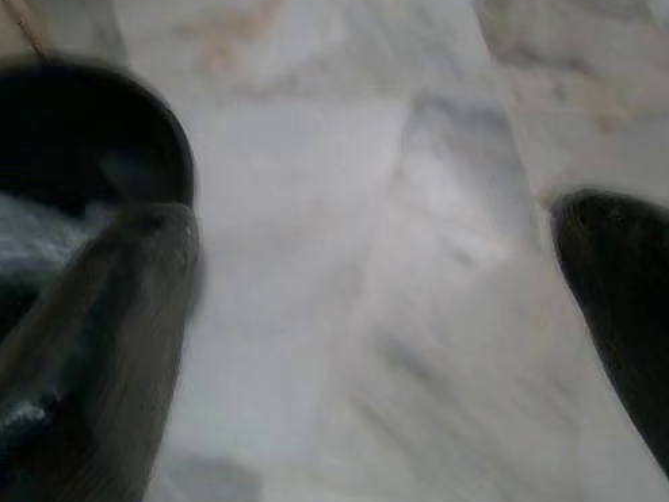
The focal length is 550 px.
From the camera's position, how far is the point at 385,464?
697 mm

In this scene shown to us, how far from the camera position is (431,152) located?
84.7 cm

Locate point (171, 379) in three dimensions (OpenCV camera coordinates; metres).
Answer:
(-0.025, 0.019, 0.082)

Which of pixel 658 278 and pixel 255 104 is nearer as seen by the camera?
pixel 658 278

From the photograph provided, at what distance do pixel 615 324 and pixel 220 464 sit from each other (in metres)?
0.68

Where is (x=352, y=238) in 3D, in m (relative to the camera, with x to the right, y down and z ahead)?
(0.027, -0.019, 0.801)

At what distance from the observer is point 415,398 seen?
0.73 m

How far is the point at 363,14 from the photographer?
2.983ft

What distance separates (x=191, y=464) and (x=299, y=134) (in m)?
0.49

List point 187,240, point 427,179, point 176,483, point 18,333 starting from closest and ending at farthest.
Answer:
1. point 18,333
2. point 187,240
3. point 176,483
4. point 427,179

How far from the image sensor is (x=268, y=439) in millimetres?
695

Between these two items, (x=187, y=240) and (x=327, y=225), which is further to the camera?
(x=327, y=225)

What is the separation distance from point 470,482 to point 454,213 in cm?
37.0

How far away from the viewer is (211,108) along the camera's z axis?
0.84 metres

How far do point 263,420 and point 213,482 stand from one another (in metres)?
0.09

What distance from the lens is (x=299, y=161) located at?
2.731ft

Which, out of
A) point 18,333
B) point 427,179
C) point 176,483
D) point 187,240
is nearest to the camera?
point 18,333

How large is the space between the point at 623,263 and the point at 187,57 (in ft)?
2.92

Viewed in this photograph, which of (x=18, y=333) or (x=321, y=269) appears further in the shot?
(x=321, y=269)

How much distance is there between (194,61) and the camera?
86.3 centimetres

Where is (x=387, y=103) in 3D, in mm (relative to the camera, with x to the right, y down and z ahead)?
(85, -236, 866)

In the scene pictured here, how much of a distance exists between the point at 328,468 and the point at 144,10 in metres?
0.76

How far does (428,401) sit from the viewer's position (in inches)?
28.63
